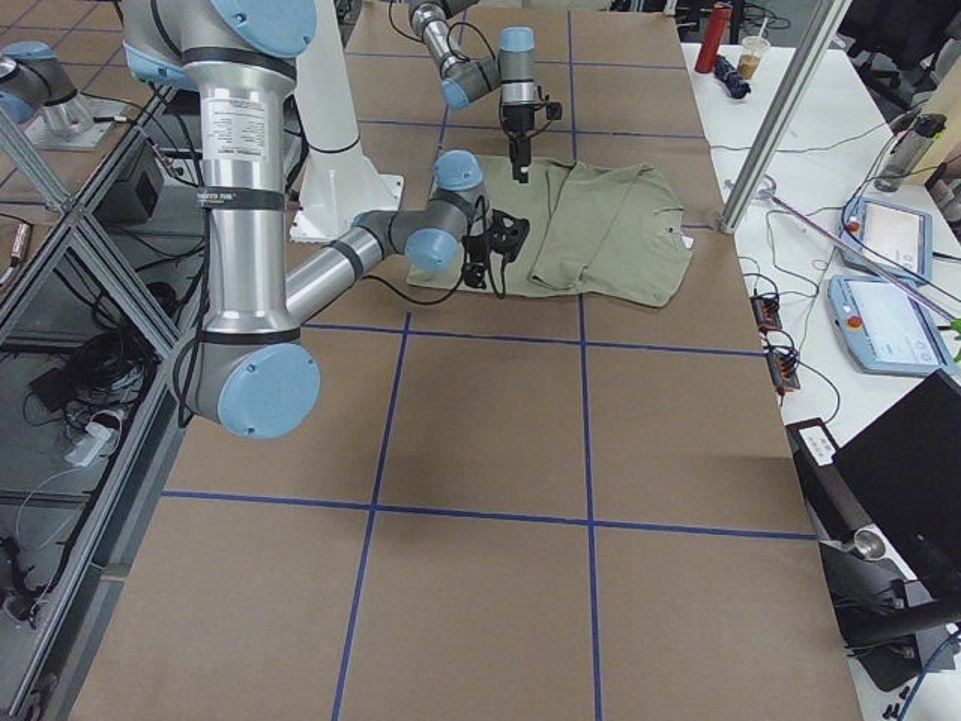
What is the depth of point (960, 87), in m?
1.485
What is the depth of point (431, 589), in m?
0.940
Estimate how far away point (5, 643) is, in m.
1.530
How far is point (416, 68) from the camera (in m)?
1.903
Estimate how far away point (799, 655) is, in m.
0.883
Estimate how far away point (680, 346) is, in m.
1.233
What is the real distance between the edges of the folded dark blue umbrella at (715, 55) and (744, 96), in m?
0.236
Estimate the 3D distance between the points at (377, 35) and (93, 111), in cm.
97.7
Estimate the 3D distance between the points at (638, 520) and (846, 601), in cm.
39.0
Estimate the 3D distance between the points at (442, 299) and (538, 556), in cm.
61.5
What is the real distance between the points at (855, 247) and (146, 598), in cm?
182.5
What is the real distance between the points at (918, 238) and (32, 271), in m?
2.375
